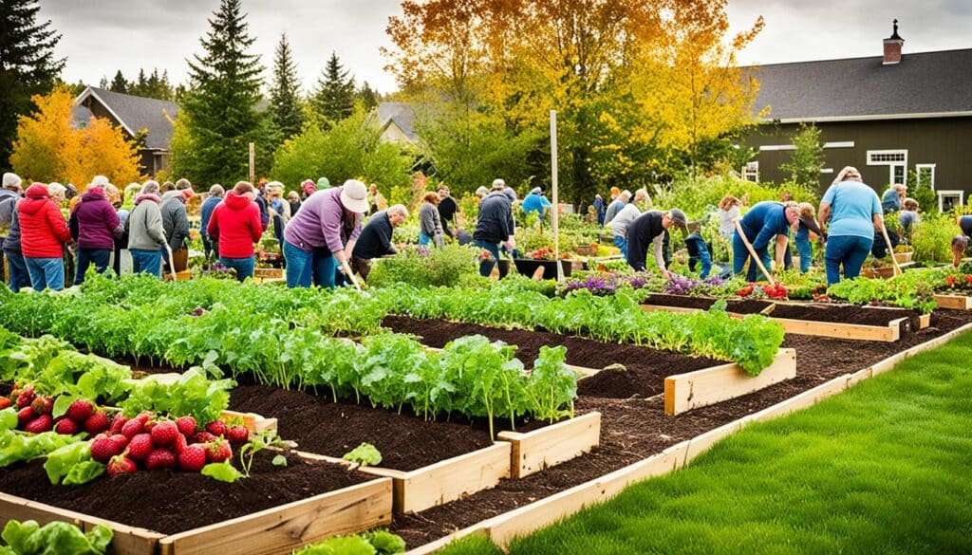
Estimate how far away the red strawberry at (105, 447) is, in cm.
424.6
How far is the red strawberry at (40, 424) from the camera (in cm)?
479.7
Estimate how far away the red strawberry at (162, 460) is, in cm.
419.1
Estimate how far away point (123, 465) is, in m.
4.137
